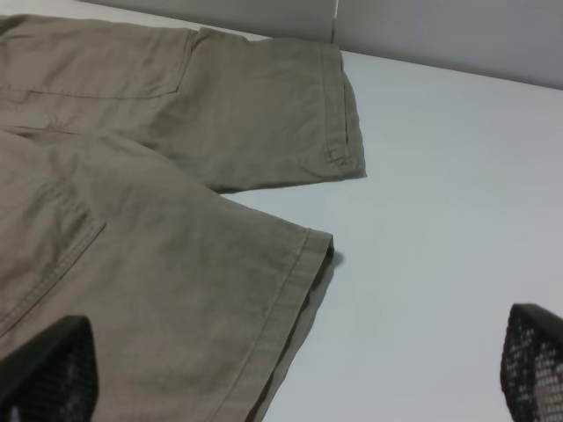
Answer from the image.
Could you check which is nearer to the camera, pixel (36, 77) or pixel (311, 367)? Answer in JSON. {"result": "pixel (311, 367)"}
How far into the scene is the khaki jeans seen at (159, 265), counting from the camera? (in inches) Answer in JSON. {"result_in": 16.8}
Say how far pixel (407, 17) is from the khaki jeans seen at (159, 265). (in inches) Answer in JSON. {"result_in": 16.4}
Can you see whether pixel (407, 17) or pixel (316, 243) is farther from the camera? Answer in JSON. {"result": "pixel (407, 17)"}
